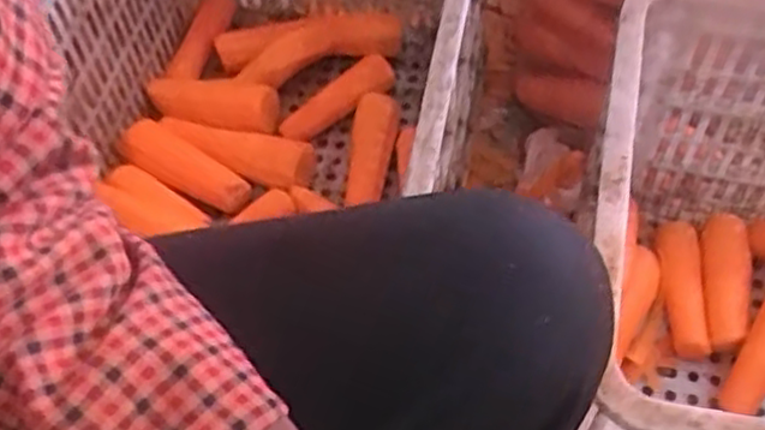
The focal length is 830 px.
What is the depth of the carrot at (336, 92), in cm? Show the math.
Opposite edges: (288, 138), (389, 62)
Real size ≈ 12.8 cm
Apparent size = √((389 − 288)² + (138 − 62)²) = 126 px
Distance from the camera = focal length × real size / apparent size = 830 × 12.8 / 126 = 84.3 cm
